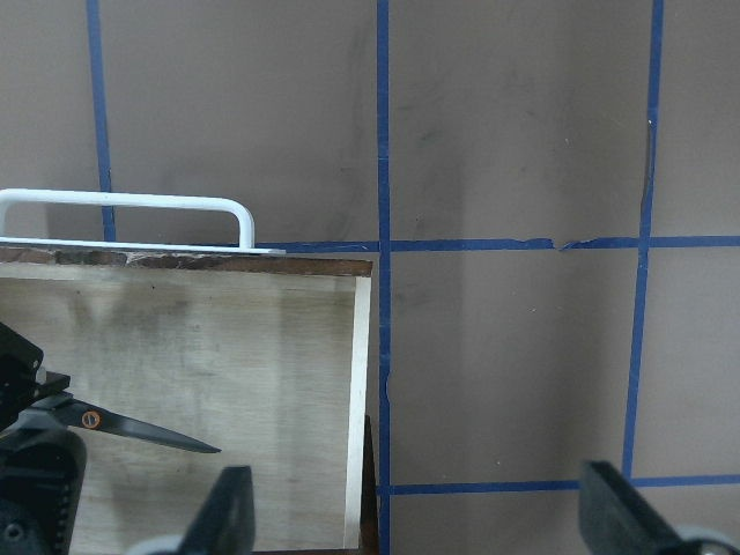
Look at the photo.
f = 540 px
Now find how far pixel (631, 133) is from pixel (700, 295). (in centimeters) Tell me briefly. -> They're about 16.6 cm apart.
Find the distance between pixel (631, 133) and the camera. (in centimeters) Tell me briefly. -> Pixel (631, 133) sits about 47.3 cm away.
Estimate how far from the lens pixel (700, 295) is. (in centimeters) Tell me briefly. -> About 50.0 cm from the camera.
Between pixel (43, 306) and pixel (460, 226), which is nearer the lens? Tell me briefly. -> That's pixel (43, 306).
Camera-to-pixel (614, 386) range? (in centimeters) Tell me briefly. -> It's about 51.4 cm away.
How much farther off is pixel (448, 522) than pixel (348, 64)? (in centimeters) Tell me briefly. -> By about 7.6 cm.
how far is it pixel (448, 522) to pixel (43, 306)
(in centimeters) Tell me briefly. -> Close to 41.0 cm.
